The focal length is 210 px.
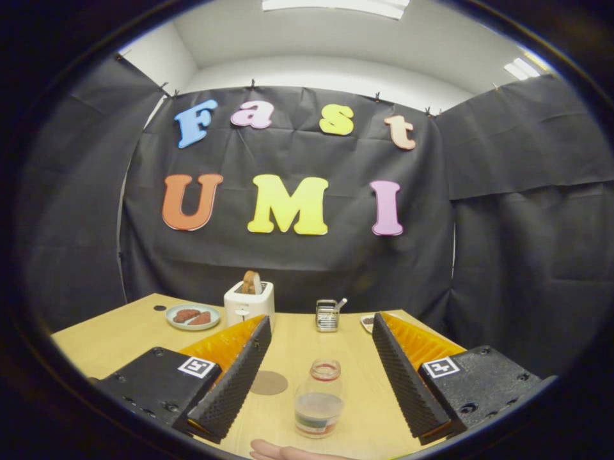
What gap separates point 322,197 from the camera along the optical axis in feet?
2.995

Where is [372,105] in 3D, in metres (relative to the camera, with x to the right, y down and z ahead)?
(0.386, -0.895, 1.036)

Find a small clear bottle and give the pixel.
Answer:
(320, 398)

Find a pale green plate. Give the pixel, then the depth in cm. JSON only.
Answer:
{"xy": [192, 317], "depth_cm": 57.9}

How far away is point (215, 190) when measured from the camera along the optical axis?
87.6cm

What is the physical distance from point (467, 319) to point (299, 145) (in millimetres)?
1320

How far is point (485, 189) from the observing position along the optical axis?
729 mm

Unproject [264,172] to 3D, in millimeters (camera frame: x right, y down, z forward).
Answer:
(-197, -303, 913)

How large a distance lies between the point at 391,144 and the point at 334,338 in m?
1.082

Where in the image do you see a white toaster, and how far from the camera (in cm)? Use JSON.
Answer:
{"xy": [249, 302], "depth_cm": 48.6}

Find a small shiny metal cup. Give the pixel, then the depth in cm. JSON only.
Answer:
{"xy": [327, 314], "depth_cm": 60.2}

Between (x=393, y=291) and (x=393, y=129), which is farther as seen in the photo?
(x=393, y=129)

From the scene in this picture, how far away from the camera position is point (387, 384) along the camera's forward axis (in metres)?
0.287

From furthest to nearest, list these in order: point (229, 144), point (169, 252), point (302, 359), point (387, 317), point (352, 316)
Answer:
point (229, 144) → point (169, 252) → point (352, 316) → point (302, 359) → point (387, 317)

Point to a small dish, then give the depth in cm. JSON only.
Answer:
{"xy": [368, 321], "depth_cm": 63.1}

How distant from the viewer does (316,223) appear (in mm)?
888

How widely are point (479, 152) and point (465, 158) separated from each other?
10.9 centimetres

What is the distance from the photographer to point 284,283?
0.834m

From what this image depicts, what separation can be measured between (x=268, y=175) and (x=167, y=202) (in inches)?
20.62

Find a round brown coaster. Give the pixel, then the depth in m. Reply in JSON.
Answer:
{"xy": [269, 383], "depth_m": 0.303}

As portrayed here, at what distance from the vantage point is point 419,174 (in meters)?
0.963

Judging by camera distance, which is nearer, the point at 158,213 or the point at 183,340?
the point at 183,340

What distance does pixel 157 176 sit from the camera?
85.8 centimetres
